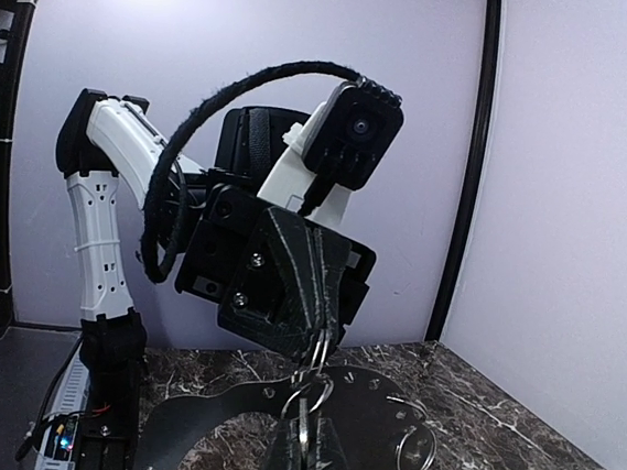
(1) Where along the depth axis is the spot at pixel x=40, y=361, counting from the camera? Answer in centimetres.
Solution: Somewhere near 49.7 cm.
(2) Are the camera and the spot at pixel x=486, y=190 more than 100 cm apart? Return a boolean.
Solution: False
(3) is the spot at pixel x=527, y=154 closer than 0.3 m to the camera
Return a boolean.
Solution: False
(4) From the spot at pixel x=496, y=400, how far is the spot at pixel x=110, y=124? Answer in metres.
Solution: Somewhere around 0.805 m.
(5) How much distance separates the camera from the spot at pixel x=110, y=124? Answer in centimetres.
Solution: It's about 36.5 cm away.
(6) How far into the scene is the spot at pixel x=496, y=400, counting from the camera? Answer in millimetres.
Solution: 656 mm.
